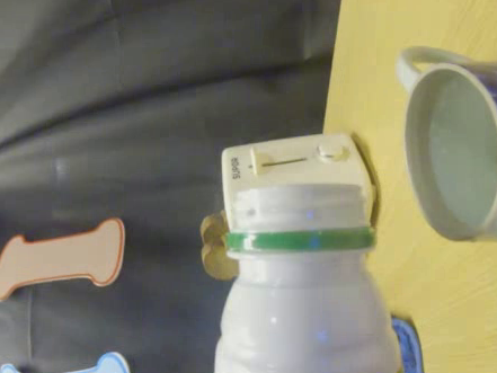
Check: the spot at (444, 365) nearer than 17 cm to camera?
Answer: no
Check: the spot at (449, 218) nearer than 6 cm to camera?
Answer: no
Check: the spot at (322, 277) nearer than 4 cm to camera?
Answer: no
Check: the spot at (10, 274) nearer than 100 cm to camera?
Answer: yes
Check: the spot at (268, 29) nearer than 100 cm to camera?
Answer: yes
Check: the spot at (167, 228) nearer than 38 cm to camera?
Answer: no
